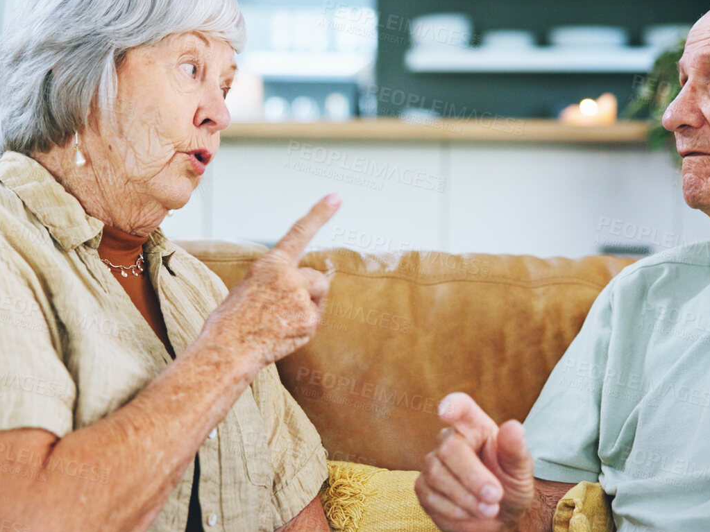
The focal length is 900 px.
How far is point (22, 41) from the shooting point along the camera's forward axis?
114 cm

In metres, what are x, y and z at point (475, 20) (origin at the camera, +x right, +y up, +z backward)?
(0.68, 1.39, -5.08)

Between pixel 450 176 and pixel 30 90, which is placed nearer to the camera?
pixel 30 90

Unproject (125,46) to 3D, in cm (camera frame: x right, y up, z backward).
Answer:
(-28, 27, -111)

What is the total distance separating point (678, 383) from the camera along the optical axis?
116cm

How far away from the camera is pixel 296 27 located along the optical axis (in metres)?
5.26

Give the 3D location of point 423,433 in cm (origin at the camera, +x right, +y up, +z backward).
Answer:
(11, -26, -140)

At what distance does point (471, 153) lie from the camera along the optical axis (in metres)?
3.02

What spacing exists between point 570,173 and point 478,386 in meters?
1.73

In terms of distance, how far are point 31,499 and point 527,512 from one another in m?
0.62

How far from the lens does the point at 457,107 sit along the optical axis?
200 inches

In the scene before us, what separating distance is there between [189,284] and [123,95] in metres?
0.28

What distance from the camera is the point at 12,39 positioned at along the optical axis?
1.16 m

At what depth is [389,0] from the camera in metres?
5.02

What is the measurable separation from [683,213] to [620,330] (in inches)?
72.7

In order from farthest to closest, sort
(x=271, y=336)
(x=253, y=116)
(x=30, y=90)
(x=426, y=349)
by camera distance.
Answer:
(x=253, y=116)
(x=426, y=349)
(x=30, y=90)
(x=271, y=336)

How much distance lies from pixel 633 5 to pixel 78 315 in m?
4.66

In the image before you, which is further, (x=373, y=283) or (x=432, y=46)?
(x=432, y=46)

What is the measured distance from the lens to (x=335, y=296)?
148cm

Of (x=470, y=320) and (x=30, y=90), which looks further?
(x=470, y=320)

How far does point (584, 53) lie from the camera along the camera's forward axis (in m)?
4.59

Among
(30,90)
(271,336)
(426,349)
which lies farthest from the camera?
(426,349)

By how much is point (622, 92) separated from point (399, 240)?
229 centimetres
